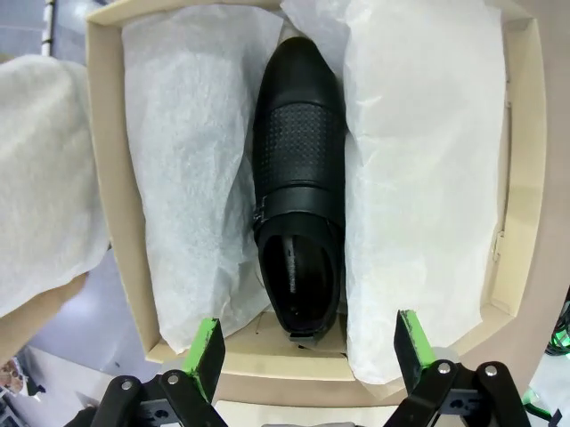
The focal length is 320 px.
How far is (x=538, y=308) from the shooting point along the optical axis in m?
0.338

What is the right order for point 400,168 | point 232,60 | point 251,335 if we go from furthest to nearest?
point 251,335, point 232,60, point 400,168

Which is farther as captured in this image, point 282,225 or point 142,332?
point 142,332

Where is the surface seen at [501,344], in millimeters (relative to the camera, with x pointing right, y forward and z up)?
(311, 363, -175)

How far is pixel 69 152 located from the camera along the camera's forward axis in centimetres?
34.2

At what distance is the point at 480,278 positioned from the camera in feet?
1.023

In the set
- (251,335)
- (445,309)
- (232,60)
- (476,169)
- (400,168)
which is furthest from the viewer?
(251,335)

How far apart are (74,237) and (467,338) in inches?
19.58

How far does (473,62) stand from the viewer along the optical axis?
0.721 feet

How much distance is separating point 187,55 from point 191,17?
0.040 m

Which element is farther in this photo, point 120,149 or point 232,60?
point 120,149

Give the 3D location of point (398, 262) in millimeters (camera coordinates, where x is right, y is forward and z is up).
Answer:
(84, 227, -30)

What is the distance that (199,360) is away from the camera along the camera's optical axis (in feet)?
0.380

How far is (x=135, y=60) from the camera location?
0.798 ft

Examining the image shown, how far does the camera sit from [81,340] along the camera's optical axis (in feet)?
6.340

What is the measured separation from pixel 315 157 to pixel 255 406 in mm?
409

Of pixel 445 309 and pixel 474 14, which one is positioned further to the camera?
pixel 445 309

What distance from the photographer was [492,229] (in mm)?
295

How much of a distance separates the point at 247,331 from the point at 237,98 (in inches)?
9.34

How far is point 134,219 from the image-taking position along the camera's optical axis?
0.949 ft

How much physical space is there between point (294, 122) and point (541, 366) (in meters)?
0.693

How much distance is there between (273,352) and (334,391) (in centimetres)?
19.0

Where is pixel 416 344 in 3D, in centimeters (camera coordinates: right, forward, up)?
(4.8, 10.4, -4.4)
